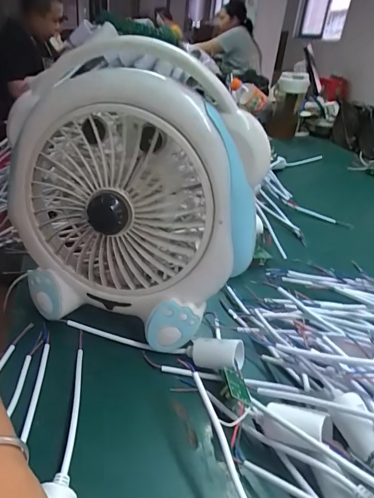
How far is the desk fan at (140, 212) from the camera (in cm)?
37.2
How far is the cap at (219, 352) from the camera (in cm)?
36.3
